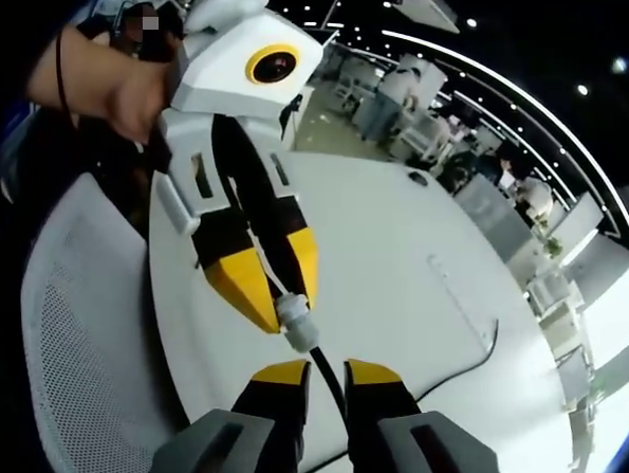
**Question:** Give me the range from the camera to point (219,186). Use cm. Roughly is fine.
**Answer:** 10 centimetres

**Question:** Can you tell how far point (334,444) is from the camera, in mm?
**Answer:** 188 millimetres

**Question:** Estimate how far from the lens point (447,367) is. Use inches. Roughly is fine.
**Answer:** 12 inches

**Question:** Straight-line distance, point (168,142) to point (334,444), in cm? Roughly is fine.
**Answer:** 34 centimetres

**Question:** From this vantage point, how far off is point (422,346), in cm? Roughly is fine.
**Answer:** 33 centimetres

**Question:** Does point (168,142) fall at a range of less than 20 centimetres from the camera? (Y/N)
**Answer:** Y

